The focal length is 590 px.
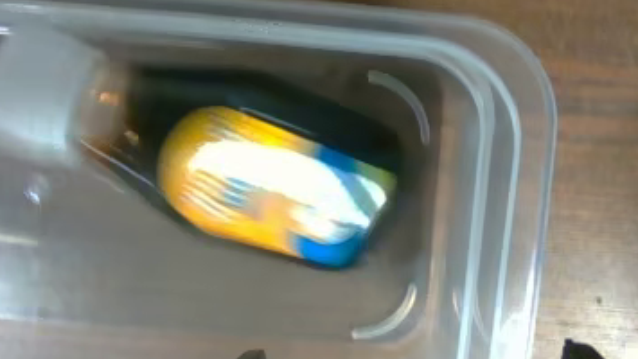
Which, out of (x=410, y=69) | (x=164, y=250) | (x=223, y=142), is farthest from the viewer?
(x=164, y=250)

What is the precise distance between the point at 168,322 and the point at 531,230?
0.144 metres

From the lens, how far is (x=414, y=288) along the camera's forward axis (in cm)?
22.0

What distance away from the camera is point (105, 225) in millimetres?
231

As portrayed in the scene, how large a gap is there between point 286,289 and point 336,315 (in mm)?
22

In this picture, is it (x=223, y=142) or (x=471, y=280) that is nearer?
(x=223, y=142)

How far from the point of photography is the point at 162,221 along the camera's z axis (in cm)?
22.8

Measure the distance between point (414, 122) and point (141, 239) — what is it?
0.112 meters

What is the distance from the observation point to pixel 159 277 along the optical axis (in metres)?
0.234

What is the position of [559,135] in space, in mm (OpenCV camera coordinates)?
(86, -16, 199)

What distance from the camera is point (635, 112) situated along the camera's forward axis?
193mm

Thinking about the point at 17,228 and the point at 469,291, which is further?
the point at 17,228

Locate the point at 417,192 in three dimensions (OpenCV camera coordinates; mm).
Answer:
(36, 5, 210)

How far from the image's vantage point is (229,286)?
0.230 meters

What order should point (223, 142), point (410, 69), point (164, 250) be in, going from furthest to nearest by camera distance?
1. point (164, 250)
2. point (410, 69)
3. point (223, 142)

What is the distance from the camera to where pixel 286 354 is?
234mm

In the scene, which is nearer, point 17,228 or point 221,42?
point 221,42

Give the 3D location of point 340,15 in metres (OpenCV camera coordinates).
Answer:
(0.008, -0.057, 0.200)

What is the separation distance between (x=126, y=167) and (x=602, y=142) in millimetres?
171

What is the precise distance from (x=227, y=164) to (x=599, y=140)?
0.128 m

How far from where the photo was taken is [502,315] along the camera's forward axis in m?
0.216

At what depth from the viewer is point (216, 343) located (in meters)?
0.237

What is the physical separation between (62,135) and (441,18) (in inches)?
5.11
